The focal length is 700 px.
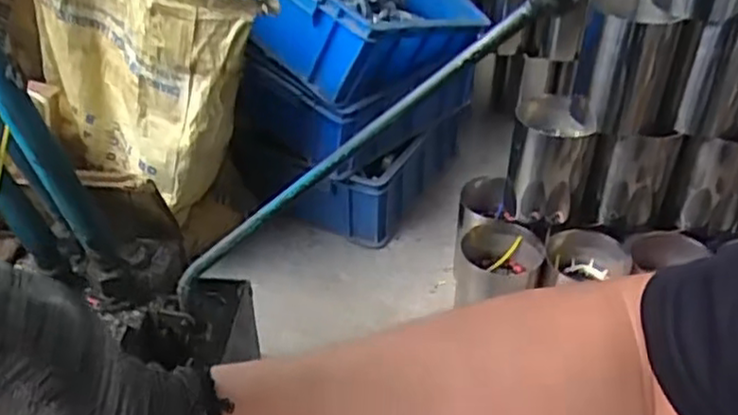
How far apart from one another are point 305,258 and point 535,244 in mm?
426

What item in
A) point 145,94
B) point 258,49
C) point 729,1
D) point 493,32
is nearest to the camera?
point 493,32

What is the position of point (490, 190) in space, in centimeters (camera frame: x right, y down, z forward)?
(21.8, -2.9, 125.9)

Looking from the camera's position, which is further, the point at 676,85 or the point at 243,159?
the point at 243,159

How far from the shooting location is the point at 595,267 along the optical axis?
43.49 inches

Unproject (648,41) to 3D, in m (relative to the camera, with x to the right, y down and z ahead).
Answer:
(0.361, -0.214, 0.914)

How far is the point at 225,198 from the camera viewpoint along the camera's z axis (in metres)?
1.327

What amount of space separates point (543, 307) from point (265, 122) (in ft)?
3.437

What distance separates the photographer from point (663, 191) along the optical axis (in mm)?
1071

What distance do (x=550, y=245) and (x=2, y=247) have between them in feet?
2.446

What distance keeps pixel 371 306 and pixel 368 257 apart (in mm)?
124

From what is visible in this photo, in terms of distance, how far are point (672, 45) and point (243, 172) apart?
0.751 meters

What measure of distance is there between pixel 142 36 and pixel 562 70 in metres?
1.010

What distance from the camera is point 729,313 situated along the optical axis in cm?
29.3

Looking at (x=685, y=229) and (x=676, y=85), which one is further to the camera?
(x=685, y=229)

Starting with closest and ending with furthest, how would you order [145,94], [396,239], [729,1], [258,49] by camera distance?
[729,1]
[145,94]
[258,49]
[396,239]

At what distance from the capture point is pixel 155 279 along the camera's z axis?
68.6 centimetres

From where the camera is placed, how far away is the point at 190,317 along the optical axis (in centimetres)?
65.8

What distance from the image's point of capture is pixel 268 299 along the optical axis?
115.4 centimetres

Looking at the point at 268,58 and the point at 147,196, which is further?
the point at 268,58

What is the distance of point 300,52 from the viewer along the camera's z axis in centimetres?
109.9

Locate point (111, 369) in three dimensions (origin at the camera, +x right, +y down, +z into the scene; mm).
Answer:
(-88, 55, 240)

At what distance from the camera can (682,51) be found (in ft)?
3.074
